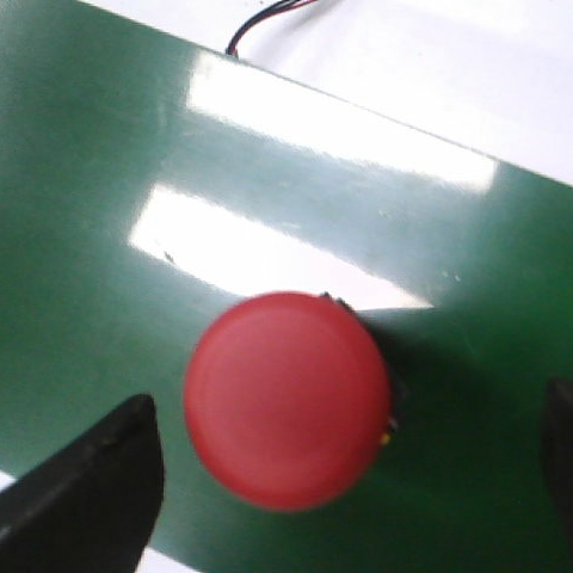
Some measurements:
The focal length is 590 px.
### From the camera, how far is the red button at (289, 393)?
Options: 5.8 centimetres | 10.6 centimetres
10.6 centimetres

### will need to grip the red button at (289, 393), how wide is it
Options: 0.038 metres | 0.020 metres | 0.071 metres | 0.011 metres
0.038 metres

